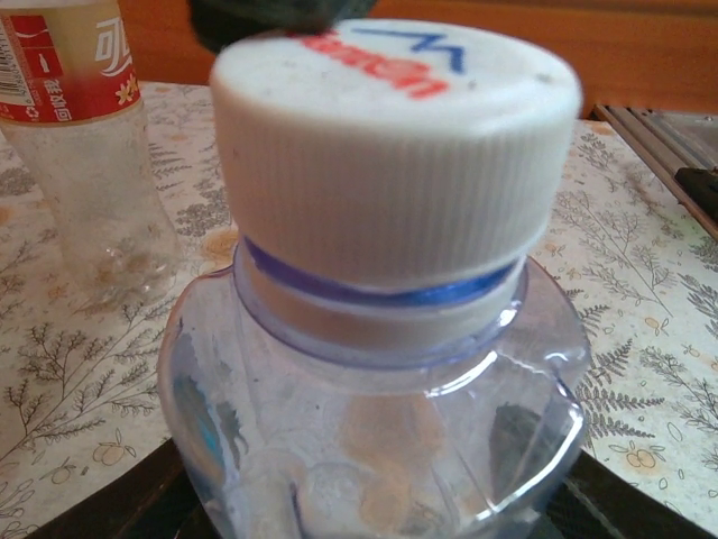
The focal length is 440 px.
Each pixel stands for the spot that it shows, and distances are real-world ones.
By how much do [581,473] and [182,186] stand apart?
394 millimetres

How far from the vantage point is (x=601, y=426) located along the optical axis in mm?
220

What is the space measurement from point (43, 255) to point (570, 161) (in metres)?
0.490

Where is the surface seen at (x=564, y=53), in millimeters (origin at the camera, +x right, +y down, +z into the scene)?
(275, -289, 581)

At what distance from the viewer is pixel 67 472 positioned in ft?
0.618

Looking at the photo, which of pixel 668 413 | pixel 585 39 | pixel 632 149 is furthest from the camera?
pixel 585 39

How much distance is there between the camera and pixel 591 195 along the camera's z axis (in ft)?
1.350

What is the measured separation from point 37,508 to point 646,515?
0.727 ft

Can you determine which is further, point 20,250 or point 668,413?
point 20,250

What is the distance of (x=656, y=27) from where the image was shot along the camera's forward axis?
556 mm

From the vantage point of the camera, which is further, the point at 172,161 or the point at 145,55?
the point at 145,55

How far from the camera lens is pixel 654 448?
212 millimetres

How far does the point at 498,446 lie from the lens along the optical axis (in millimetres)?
50

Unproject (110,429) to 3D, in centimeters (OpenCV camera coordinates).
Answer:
(-11.8, 7.6, 20.5)

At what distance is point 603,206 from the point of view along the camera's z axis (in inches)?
15.63

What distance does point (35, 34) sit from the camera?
167mm

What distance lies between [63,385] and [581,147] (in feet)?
1.746

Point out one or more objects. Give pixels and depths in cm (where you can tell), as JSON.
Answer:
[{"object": "red-and-white label", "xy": [70, 79], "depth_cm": 18.1}, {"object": "white cap", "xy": [387, 146]}, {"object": "plain bluish bottle", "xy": [370, 414]}]
